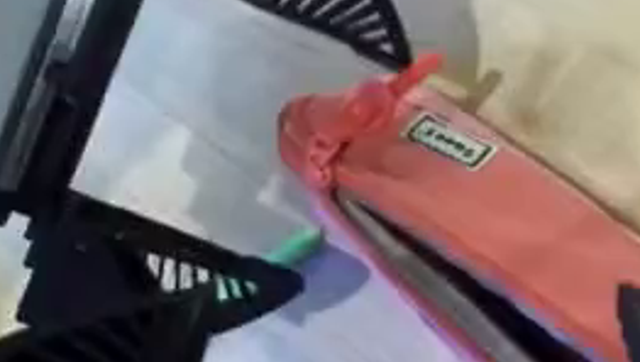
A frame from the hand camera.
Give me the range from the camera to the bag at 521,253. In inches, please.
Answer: 11.8 inches.
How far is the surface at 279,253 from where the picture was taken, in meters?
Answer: About 0.436 meters from the camera.
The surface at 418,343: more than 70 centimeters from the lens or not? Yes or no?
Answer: No
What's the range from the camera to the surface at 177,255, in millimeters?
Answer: 346 millimeters or so.
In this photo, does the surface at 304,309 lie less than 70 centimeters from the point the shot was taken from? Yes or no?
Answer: Yes
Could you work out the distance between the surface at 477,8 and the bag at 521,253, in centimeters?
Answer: Approximately 14.6 centimeters.
